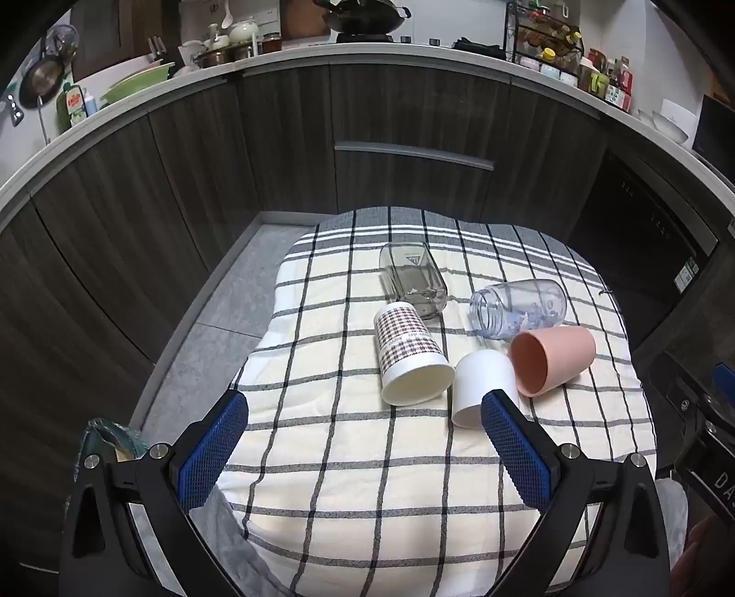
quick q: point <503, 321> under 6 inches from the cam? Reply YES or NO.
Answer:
NO
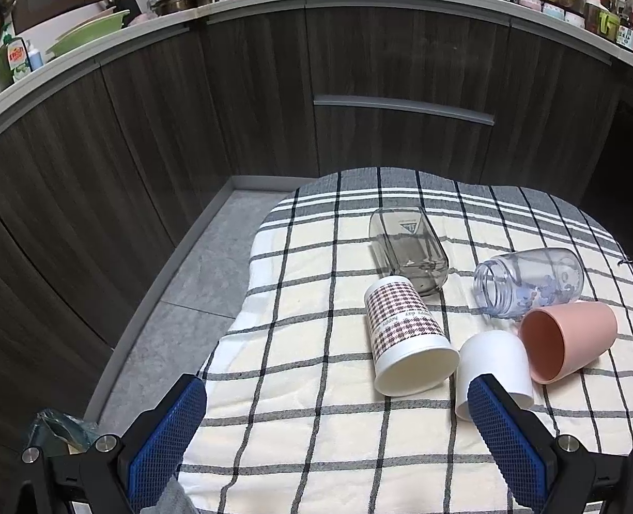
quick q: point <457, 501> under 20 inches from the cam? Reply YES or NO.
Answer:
YES
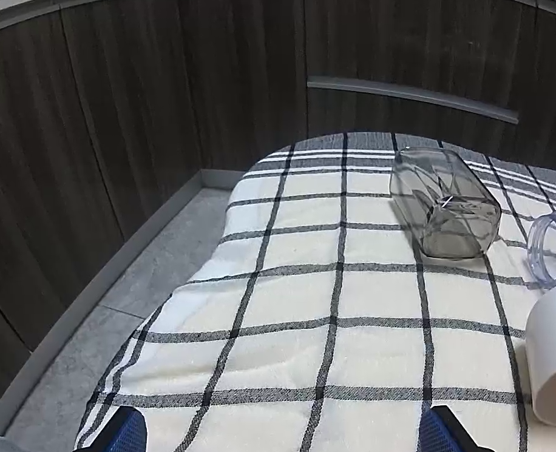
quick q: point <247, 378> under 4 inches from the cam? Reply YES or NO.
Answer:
NO
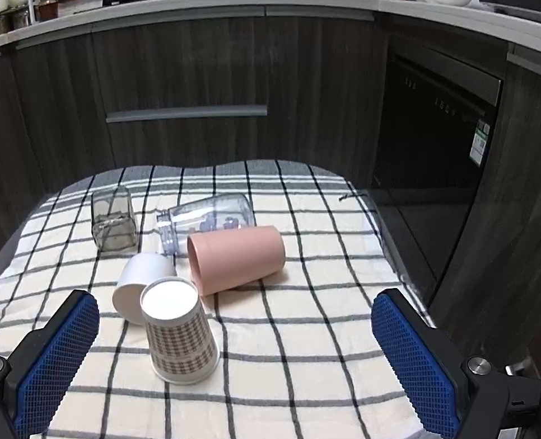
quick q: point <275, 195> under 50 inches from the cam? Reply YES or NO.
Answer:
YES
